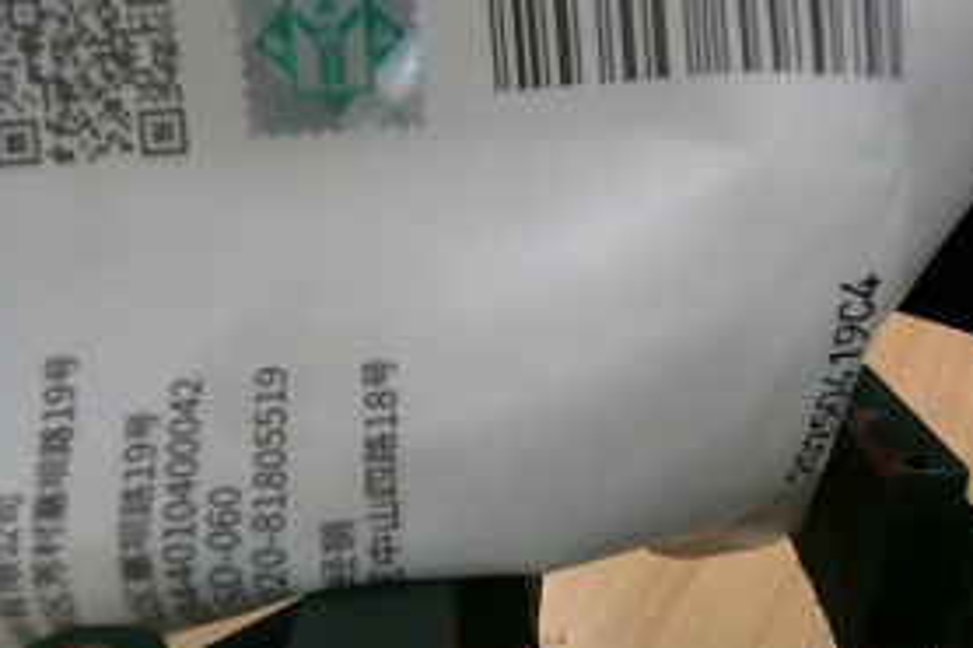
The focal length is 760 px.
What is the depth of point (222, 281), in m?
0.061
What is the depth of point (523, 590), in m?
0.070
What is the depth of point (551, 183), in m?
0.062
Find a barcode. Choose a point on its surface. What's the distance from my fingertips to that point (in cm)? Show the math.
Where the fingertips would meet: at (656, 415), depth ~ 11.4 cm
Barcode: at (610, 12), depth ~ 6.0 cm
Ahead = object depth - fingertip depth = 6.0 - 11.4 = -5.4 cm
Right of the fingertips ~ -0.8 cm
Down from the fingertips ~ -3.6 cm
Total distance = sqrt(ahead**2 + right**2 + down**2) = sqrt((-5.4)**2 + (-0.8)**2 + (-3.6)**2) = 6.5 cm
